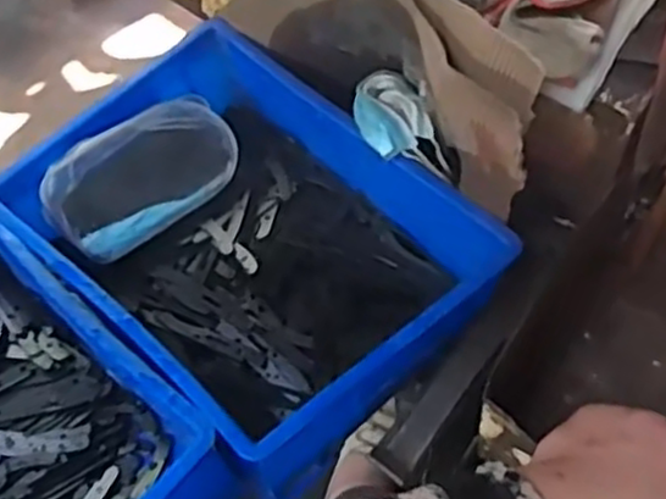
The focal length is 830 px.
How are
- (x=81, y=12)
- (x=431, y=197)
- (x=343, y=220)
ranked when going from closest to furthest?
(x=431, y=197)
(x=343, y=220)
(x=81, y=12)

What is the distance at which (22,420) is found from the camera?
780 millimetres

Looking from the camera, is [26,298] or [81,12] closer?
[26,298]

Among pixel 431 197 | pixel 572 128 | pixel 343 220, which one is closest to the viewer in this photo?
pixel 572 128

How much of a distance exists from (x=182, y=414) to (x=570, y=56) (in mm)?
401

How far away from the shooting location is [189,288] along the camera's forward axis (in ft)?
2.745

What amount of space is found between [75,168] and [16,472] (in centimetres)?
28.8

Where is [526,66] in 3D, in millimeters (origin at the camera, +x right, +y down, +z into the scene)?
(134, -126, 571)

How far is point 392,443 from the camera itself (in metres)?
0.716

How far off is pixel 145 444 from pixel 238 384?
0.339 feet

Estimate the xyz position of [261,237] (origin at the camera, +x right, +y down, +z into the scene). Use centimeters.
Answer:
(-7.3, -1.2, 85.6)

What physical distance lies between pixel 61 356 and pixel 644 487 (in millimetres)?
543

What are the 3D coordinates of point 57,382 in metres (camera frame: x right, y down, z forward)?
(-0.259, 0.126, 0.791)

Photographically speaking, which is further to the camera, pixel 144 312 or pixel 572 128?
pixel 144 312

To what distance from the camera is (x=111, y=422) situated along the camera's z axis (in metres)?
0.783

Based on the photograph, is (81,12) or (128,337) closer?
(128,337)

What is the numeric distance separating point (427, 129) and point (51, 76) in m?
1.336

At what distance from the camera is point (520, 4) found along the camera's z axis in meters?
0.621

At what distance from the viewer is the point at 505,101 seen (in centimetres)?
58.6

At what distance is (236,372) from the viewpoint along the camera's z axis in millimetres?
784

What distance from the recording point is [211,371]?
0.780 m

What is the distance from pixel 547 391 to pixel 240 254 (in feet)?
1.048

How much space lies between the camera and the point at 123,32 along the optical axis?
191.2 cm
